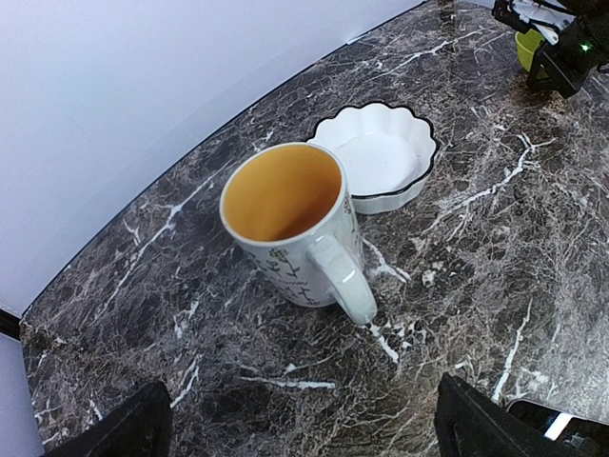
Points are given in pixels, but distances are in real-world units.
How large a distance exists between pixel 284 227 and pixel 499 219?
0.208 meters

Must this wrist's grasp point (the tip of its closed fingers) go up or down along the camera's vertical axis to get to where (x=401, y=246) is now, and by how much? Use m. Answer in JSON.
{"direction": "up", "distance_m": 0.039}

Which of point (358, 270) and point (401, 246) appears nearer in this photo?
point (358, 270)

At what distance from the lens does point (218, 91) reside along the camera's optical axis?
47.2cm

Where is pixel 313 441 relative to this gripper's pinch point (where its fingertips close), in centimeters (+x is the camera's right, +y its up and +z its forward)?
(1.1, -11.5, 13.2)

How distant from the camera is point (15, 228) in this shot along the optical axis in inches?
14.39

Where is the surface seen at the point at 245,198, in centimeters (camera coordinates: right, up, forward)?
(-3.9, 2.3, 24.1)

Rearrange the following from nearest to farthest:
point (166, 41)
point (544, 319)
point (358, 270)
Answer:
point (358, 270)
point (544, 319)
point (166, 41)

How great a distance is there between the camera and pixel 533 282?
23.5cm

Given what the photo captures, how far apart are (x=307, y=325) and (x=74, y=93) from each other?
1.331 ft

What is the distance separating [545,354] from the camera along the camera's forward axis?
0.201 metres

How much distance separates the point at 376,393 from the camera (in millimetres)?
232

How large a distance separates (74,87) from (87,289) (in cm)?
27.6

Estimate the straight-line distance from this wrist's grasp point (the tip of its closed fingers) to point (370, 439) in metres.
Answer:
0.171

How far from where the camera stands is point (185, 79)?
42.7 cm

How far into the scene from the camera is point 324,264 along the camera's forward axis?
0.617 feet

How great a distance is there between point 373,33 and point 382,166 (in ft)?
1.193

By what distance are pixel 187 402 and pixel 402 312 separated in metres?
0.214

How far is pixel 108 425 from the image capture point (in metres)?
0.062

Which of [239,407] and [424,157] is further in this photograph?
[424,157]

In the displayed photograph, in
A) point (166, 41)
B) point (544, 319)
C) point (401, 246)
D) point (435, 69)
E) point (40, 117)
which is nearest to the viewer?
point (544, 319)

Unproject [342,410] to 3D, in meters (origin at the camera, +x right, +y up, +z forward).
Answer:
(0.036, -0.144, 0.232)

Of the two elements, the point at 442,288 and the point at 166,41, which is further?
the point at 166,41

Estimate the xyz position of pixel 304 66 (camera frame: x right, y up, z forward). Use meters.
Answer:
(0.015, 0.295, 0.539)

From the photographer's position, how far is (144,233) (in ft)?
1.336

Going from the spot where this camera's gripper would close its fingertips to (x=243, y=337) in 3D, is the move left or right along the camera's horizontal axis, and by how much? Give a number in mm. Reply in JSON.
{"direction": "left", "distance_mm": 52}

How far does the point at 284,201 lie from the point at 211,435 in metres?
0.217
